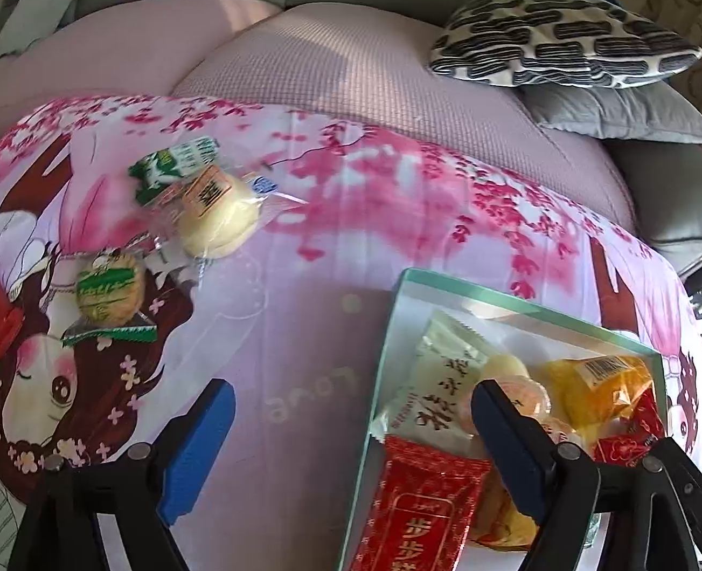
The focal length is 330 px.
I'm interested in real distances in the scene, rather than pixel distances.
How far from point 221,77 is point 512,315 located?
0.418 meters

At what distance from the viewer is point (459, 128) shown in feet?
1.143

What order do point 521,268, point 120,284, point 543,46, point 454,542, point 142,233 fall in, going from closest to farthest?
point 454,542, point 120,284, point 142,233, point 521,268, point 543,46

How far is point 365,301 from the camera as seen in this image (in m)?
0.215

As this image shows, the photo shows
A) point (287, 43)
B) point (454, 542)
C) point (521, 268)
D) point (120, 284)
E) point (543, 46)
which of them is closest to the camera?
point (454, 542)

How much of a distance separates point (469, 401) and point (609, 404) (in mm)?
108

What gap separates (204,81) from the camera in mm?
339

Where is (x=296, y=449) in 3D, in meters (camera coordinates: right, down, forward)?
(-0.030, 0.090, 0.163)

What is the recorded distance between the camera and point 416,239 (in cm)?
24.7

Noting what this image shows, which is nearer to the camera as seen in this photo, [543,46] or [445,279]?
[445,279]

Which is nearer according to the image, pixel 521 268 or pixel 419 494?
pixel 419 494

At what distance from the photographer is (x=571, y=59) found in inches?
11.34

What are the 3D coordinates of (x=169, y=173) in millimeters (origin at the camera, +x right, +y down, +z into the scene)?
(-133, -83, 207)

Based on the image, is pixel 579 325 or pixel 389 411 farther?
pixel 579 325

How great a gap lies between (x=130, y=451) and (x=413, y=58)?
51.9 cm

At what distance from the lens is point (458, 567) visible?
0.139m

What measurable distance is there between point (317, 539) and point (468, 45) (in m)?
0.557

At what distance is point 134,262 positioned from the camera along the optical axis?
6.89 inches

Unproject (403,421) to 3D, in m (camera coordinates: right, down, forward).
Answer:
(0.028, 0.073, 0.166)

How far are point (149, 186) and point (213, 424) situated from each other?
0.190 meters

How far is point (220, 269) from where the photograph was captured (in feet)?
0.674

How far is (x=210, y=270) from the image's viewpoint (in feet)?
0.667

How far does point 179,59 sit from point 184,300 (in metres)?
0.449
